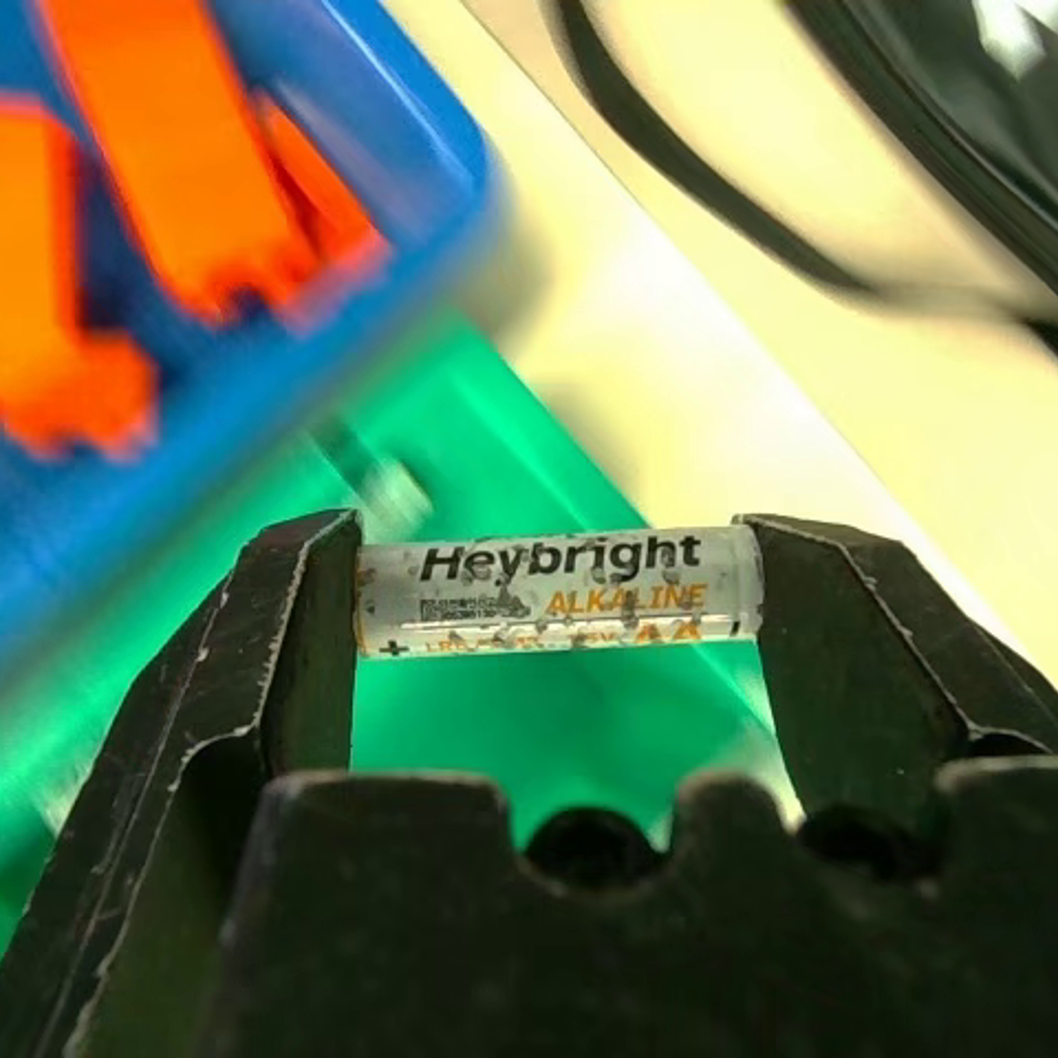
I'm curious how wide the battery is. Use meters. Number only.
0.013

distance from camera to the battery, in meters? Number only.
0.102

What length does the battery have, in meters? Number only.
0.047

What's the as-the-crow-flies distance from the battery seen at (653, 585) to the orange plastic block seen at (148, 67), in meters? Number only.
0.151

